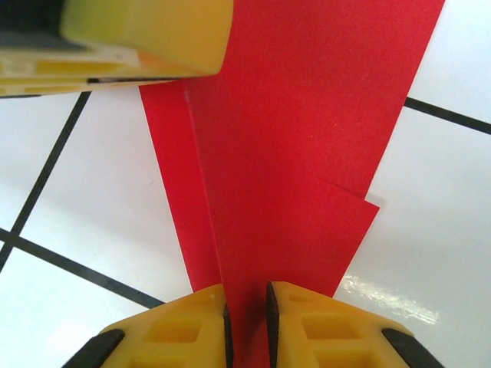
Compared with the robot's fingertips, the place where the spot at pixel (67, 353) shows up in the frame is lower.
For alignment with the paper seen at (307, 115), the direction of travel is right.
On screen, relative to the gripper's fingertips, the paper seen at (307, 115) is higher.
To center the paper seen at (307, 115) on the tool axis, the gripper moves 0.02m to the right and 0.05m up.
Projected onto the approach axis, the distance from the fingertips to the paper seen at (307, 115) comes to 0.04m.
